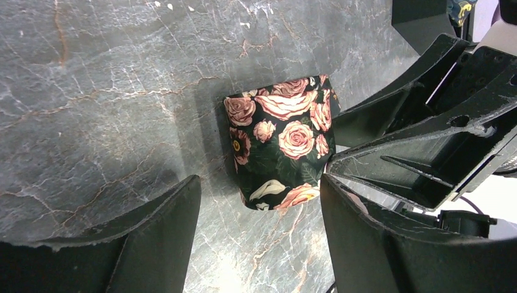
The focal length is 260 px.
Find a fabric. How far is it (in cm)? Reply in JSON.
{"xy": [280, 113], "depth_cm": 14.8}
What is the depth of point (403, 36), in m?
0.48
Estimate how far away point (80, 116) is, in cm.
11.4
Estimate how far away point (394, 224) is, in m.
0.08
